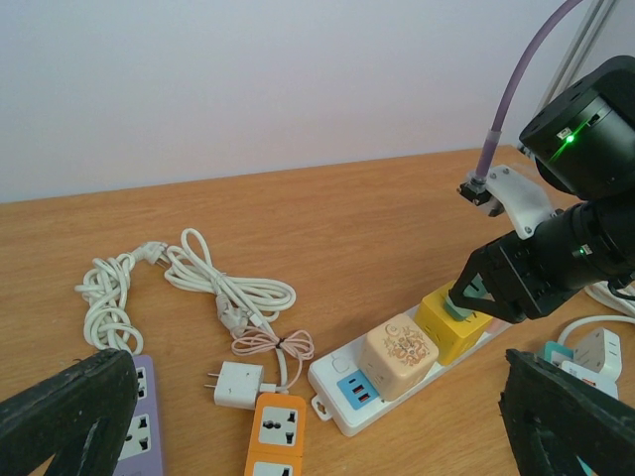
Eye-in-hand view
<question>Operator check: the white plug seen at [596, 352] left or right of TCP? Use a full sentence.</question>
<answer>The white plug seen at [596, 352] is positioned to the gripper's right.</answer>
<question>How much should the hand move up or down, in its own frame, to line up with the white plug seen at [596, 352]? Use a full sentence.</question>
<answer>The gripper's vertical error to the white plug seen at [596, 352], expressed in its own frame, is 21.5 cm down.</answer>
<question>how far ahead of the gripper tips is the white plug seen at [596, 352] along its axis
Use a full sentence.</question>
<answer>The forward offset of the white plug seen at [596, 352] from the gripper's fingertips along the gripper's axis is 24.3 cm.</answer>
